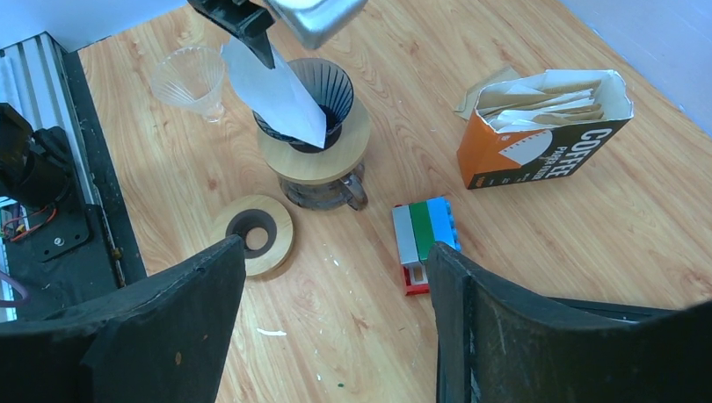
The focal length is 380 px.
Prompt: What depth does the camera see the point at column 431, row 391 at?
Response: 39.3 centimetres.

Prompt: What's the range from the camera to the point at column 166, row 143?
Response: 52.8 centimetres.

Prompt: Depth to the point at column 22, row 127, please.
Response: 41.6 centimetres.

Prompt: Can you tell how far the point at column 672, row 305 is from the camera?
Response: 41.1 centimetres.

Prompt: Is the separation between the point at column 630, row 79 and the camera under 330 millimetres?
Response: No.

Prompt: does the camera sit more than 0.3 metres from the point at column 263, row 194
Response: Yes.

